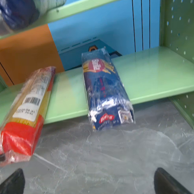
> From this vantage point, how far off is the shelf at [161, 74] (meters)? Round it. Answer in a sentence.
The shelf at [161, 74] is at a depth of 0.28 m.
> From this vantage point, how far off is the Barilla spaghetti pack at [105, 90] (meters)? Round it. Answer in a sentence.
The Barilla spaghetti pack at [105, 90] is at a depth of 0.19 m.
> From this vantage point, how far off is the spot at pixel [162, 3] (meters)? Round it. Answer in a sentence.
The spot at pixel [162, 3] is at a depth of 0.34 m.
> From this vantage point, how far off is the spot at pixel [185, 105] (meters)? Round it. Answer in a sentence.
The spot at pixel [185, 105] is at a depth of 0.34 m.
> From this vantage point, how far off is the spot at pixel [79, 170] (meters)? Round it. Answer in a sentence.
The spot at pixel [79, 170] is at a depth of 0.29 m.
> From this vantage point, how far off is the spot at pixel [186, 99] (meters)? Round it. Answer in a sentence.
The spot at pixel [186, 99] is at a depth of 0.33 m.
